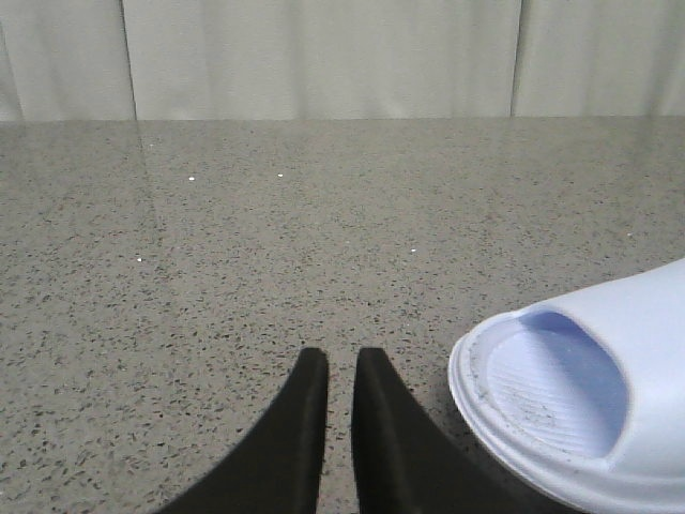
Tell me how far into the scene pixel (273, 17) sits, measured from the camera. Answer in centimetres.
56.8 cm
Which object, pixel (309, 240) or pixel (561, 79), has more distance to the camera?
pixel (561, 79)
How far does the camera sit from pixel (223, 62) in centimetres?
57.7 cm
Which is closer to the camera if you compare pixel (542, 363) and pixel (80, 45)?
pixel (542, 363)
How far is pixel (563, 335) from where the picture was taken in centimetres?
22.2 cm
